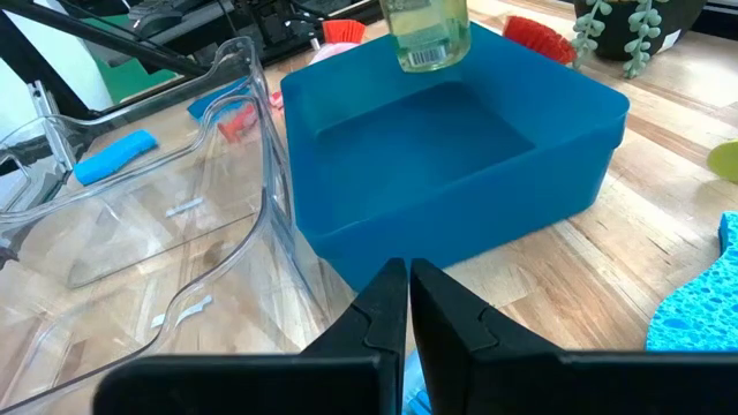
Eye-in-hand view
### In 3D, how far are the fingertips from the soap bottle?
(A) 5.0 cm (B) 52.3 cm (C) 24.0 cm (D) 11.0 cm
C

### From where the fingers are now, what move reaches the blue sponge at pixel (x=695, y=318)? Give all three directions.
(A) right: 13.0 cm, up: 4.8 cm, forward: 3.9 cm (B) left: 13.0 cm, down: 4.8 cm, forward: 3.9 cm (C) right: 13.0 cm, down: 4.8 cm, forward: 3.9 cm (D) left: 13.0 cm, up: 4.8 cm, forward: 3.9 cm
C

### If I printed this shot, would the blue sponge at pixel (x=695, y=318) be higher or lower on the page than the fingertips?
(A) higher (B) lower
B

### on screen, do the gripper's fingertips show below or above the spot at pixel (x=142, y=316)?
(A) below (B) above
B

